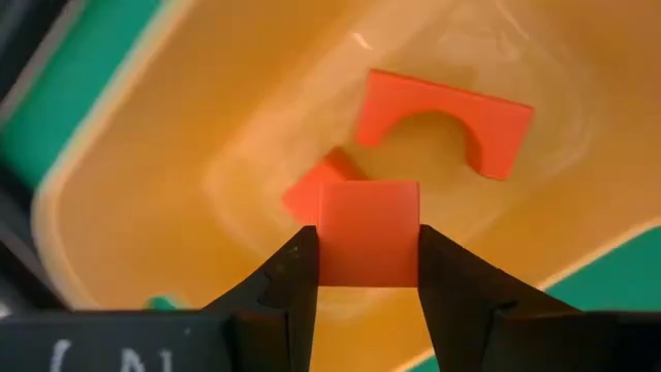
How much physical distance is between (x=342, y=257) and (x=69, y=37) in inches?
7.87

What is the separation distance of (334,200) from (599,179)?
0.11 metres

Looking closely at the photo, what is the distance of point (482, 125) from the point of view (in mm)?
126

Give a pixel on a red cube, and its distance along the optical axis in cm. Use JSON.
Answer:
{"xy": [369, 233], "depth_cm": 10.2}

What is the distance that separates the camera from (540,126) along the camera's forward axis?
145 millimetres

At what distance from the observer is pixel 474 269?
0.245ft

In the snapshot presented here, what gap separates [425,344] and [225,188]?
11.9 cm

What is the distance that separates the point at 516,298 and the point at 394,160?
0.344 ft

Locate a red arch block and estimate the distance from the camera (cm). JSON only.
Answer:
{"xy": [448, 98], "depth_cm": 12.7}

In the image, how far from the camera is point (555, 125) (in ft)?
0.47

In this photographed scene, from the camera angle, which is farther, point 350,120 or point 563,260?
point 350,120

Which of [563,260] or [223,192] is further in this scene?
[223,192]

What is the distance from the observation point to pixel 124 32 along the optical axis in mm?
176

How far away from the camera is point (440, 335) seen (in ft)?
0.27

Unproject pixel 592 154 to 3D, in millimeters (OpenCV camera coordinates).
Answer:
(110, -15, 141)

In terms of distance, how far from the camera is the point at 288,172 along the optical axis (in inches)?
6.77

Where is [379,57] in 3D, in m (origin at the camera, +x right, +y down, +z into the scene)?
(0.021, -0.059, 0.150)

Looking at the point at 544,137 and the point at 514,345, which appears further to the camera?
the point at 544,137

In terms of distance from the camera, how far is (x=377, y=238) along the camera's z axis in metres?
0.10
